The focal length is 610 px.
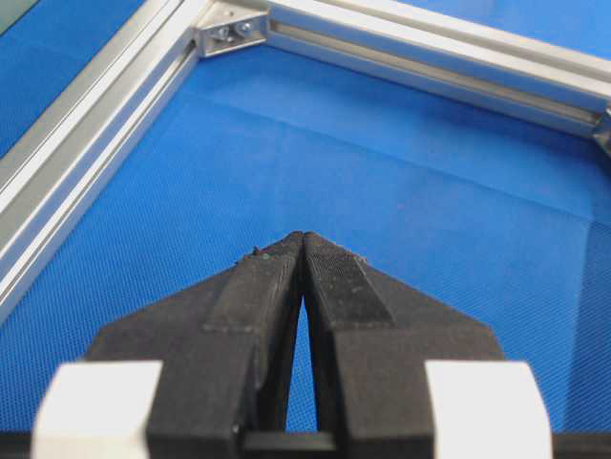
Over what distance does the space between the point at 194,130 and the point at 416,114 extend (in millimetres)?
112

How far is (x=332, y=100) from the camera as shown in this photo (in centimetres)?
31.3

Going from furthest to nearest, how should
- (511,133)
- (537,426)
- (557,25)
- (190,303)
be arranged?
(557,25), (511,133), (190,303), (537,426)

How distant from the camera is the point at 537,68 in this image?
0.282 m

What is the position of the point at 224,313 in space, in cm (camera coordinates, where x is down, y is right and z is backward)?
(1.3, -1.0, -8.8)

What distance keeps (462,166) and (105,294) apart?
171 mm

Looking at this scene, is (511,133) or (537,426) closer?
(537,426)

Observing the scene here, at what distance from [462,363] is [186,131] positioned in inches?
9.57

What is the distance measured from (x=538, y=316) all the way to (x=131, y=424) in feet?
0.703

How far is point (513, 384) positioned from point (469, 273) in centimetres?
19.3

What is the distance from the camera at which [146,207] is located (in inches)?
10.52

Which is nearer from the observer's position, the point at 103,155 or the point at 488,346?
the point at 488,346

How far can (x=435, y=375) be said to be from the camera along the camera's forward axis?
70 millimetres

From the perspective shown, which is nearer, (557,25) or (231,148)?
(231,148)

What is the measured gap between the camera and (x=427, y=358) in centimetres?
7.3

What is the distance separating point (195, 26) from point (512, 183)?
177 mm

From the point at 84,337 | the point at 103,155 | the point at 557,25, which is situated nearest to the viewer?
the point at 84,337

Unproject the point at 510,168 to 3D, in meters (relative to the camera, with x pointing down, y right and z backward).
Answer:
(-0.027, 0.103, -0.289)

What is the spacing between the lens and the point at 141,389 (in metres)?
0.068

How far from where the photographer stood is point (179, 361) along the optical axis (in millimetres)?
73

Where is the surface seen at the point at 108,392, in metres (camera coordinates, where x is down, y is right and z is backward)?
(0.019, -0.021, -0.068)

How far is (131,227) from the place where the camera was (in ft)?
0.854

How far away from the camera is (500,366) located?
0.071 metres
